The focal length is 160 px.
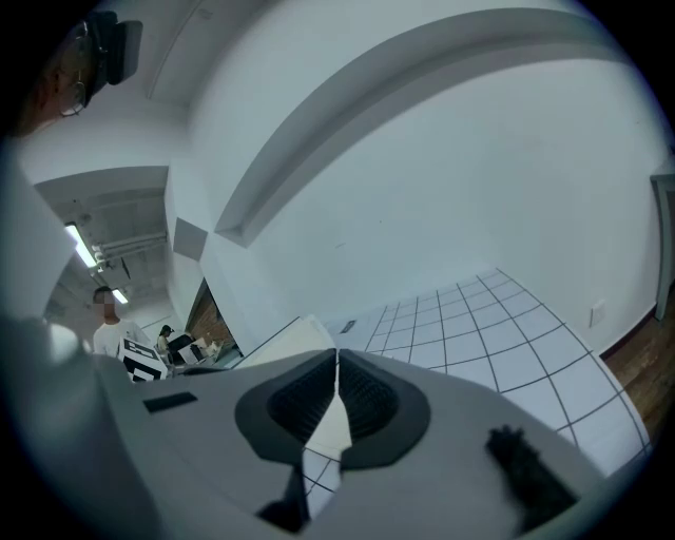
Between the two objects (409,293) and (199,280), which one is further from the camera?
(199,280)

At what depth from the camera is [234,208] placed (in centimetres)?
69.3

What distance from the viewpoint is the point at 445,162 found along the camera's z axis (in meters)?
0.365

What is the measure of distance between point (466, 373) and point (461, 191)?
46.0 centimetres

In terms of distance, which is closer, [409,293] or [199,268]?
[409,293]

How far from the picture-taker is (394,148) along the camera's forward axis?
0.417 metres

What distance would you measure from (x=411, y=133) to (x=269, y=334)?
1085 millimetres

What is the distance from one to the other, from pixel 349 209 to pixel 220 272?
75.7cm

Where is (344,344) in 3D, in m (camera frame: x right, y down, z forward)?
(0.015, 0.228, 0.453)

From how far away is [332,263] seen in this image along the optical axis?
636 mm

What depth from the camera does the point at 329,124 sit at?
477 mm

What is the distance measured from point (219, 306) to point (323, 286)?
0.792 metres

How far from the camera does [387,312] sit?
1.701 feet

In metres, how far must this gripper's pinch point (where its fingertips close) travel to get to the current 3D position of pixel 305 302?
0.691

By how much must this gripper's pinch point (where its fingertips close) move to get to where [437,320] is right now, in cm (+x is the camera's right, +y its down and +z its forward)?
(24.1, 7.0, 23.0)

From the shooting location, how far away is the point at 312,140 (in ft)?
1.722

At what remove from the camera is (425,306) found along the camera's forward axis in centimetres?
42.6

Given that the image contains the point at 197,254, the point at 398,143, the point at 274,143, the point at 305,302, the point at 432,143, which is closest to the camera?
the point at 432,143

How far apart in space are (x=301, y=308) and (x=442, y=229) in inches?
27.92

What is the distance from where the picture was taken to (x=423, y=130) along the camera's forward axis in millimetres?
360

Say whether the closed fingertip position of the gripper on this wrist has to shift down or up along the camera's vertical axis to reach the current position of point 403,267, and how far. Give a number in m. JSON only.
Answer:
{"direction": "up", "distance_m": 0.058}

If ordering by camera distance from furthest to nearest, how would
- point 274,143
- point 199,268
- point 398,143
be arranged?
point 199,268, point 274,143, point 398,143

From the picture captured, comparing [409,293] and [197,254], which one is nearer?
[409,293]

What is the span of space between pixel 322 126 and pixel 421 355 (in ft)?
2.527

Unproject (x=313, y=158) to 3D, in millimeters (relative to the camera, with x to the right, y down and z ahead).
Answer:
(-99, -430, 546)

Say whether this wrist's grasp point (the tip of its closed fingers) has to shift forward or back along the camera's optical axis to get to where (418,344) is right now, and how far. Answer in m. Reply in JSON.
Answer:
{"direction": "forward", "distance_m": 0.190}

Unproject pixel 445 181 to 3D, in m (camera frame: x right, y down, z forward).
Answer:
(0.312, -0.256, 0.383)
